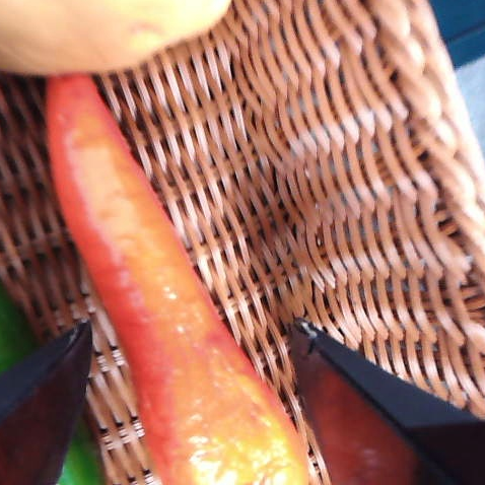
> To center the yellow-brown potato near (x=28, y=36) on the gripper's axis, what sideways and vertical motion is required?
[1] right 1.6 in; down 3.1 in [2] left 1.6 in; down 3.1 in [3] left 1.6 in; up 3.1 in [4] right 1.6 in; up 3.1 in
[3] left 1.6 in; up 3.1 in
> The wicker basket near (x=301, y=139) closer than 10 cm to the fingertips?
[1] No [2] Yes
[2] Yes
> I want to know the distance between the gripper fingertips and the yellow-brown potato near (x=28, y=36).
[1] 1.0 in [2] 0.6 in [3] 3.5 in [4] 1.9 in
[3] 3.5 in
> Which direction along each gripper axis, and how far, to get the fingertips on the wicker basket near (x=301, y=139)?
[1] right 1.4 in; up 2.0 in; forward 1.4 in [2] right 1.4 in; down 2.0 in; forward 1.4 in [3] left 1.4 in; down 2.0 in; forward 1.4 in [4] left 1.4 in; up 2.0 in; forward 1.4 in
[1] right 1.4 in; up 2.0 in; forward 1.4 in
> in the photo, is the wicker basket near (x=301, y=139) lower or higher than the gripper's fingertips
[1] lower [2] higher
[2] higher
